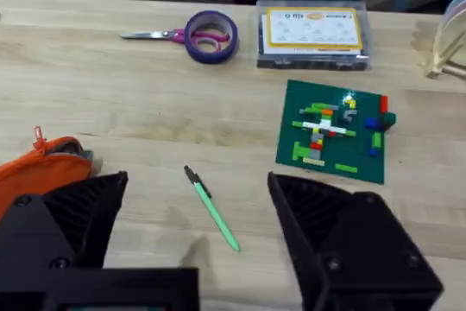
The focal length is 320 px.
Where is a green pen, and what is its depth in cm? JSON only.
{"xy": [201, 189], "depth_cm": 47.3}
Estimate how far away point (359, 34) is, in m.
0.543
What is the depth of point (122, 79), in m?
0.573
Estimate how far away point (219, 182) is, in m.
0.485
